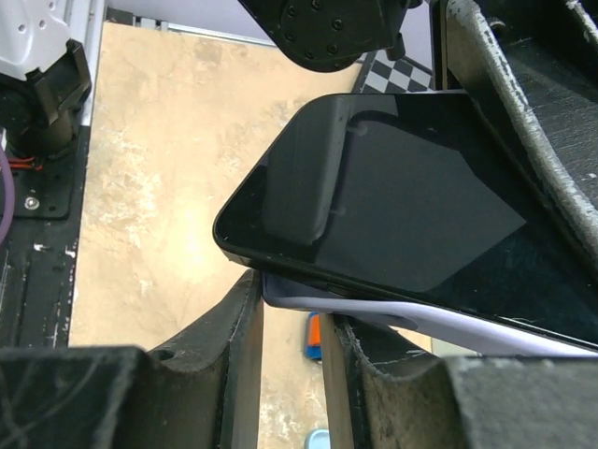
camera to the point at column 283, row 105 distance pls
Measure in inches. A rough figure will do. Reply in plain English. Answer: The point at column 283, row 105 sits about 24 inches away.
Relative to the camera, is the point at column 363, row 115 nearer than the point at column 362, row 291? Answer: no
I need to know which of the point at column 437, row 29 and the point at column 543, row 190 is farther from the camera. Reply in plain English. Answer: The point at column 437, row 29 lies farther out.
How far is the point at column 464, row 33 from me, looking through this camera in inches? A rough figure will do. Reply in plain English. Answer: Roughly 4 inches.
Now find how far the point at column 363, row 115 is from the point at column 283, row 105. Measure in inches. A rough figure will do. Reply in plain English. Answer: Roughly 21 inches.
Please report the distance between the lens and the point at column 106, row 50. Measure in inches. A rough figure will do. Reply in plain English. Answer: Depth: 22 inches.
